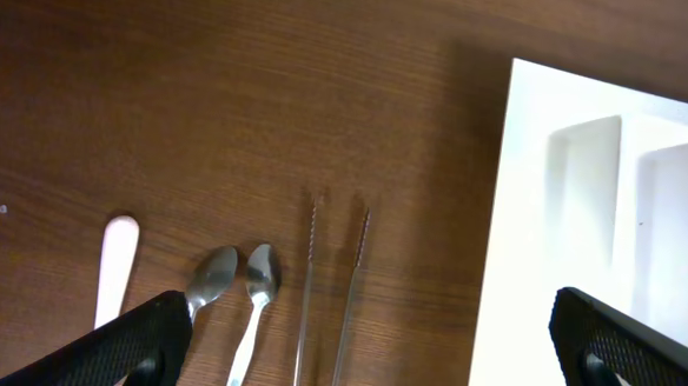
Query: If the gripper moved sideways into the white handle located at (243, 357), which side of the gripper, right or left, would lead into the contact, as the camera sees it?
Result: left
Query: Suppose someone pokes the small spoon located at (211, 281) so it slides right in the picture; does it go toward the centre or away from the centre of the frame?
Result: toward the centre
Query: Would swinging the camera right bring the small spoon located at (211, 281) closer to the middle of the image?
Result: no
